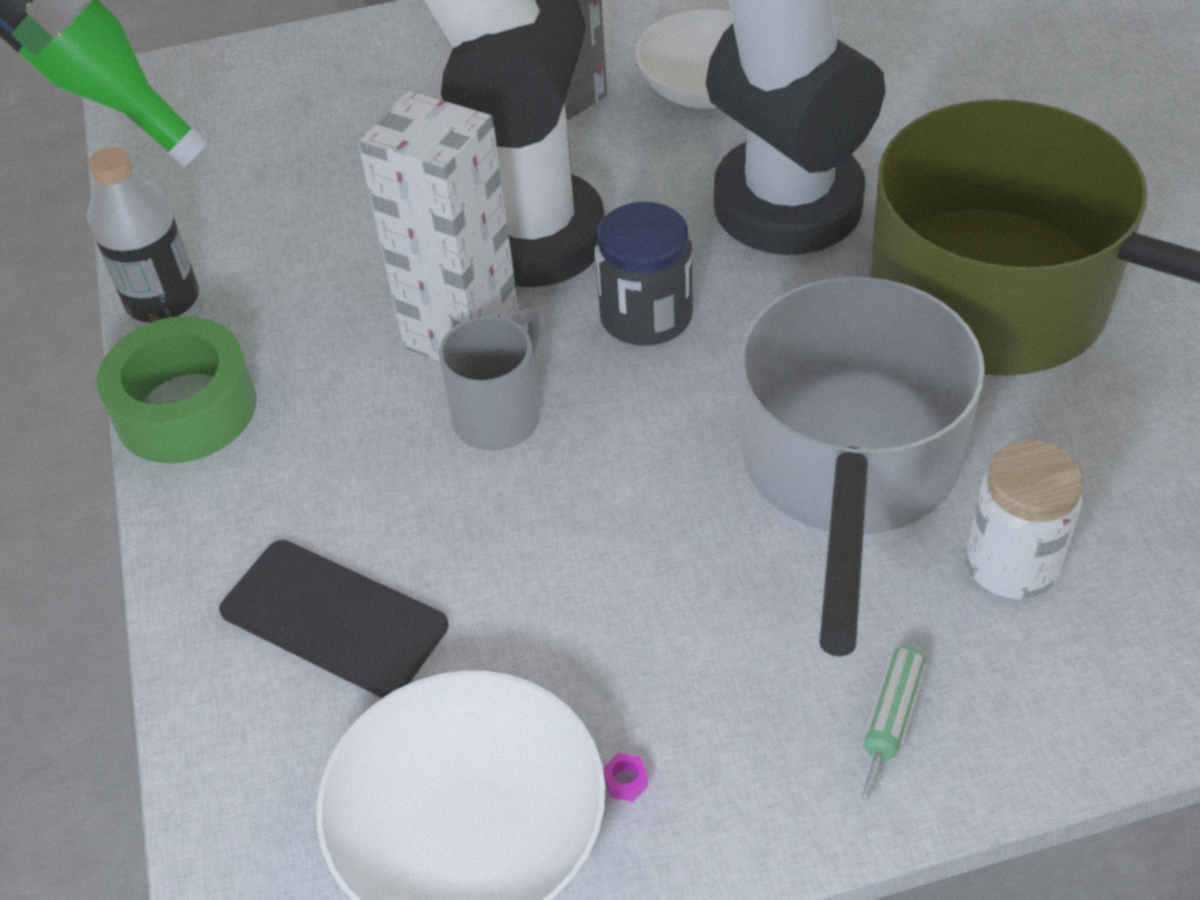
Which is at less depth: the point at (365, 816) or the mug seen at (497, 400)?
The point at (365, 816).
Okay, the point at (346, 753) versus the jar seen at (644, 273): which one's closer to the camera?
The point at (346, 753).
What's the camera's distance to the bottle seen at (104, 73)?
1183 millimeters.
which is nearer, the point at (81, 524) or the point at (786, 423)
The point at (786, 423).
